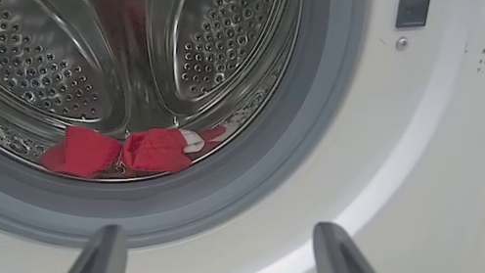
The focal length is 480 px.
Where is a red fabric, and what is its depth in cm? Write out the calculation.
Location: (82, 155)
Edges: (73, 174), (90, 130)
Apparent size = √((90 − 73)² + (174 − 130)²) = 47 px
Actual size ≈ 3.8 cm
Distance = focal length × actual size ÷ apparent size = 480 × 3.8 ÷ 47 = 38.8 cm
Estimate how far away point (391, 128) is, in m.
0.338
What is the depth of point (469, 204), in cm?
36.8
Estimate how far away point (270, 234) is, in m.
0.367
